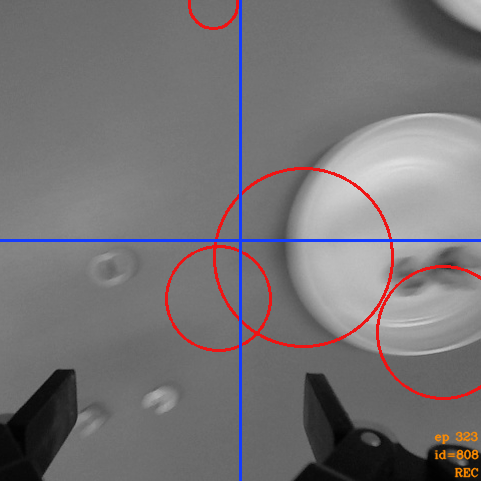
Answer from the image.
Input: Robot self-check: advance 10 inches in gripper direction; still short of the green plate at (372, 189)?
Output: no
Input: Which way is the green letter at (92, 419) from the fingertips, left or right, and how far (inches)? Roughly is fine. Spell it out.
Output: four inches left
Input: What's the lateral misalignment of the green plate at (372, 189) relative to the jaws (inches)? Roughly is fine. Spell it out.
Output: five inches right
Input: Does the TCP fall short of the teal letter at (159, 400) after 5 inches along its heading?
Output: yes
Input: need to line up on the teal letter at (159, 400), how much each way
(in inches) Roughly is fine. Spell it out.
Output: two inches left, then four inches down
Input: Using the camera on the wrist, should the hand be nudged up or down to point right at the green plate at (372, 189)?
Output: up
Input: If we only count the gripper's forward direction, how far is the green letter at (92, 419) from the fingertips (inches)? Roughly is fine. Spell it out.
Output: eight inches
